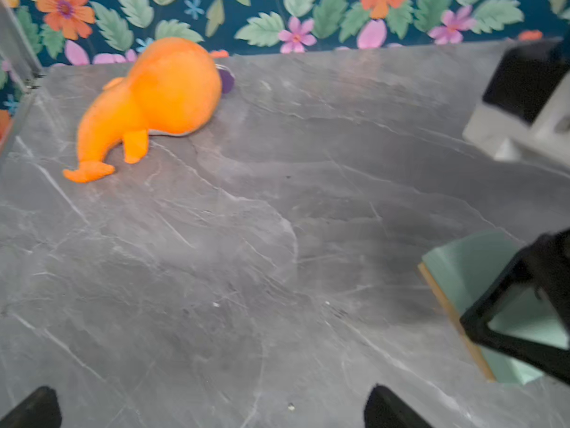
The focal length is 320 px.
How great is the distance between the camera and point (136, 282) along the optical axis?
0.302 m

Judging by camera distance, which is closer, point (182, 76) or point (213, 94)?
point (182, 76)

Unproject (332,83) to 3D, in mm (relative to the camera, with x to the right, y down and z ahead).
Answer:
(63, -179, 499)

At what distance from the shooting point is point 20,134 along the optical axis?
15.52 inches

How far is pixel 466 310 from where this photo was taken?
0.715 ft

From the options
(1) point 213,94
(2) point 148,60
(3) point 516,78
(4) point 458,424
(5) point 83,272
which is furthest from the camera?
(1) point 213,94

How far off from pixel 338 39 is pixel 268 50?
4.39 inches

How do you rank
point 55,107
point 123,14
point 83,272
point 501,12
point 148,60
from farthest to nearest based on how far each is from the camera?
point 501,12
point 123,14
point 55,107
point 148,60
point 83,272

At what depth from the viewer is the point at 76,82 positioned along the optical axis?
0.466 m

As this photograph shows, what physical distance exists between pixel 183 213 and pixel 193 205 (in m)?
0.015

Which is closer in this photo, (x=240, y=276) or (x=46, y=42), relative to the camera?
(x=240, y=276)

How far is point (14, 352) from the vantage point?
0.250 metres

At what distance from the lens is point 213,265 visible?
32.2cm

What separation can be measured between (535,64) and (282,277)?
0.748 ft

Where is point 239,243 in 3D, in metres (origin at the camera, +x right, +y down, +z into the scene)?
(-0.052, 0.031, 0.339)

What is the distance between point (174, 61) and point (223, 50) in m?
0.204

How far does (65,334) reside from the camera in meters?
0.265

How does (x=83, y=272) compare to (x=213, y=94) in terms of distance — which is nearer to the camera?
(x=83, y=272)

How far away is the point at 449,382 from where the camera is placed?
0.968 ft

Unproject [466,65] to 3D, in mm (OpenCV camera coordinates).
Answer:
(257, -203, 543)

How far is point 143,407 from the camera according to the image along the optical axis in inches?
9.70

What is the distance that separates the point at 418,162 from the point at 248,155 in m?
0.206

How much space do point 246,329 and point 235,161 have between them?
0.652 ft
